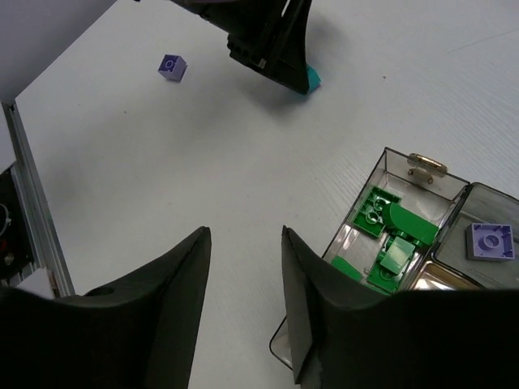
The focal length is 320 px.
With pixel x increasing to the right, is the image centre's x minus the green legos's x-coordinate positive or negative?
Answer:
negative
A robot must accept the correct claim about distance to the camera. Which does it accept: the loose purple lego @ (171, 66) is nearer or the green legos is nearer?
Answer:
the green legos is nearer
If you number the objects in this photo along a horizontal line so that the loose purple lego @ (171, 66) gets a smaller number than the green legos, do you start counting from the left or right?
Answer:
left
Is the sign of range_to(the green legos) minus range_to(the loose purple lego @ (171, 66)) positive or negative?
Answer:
negative
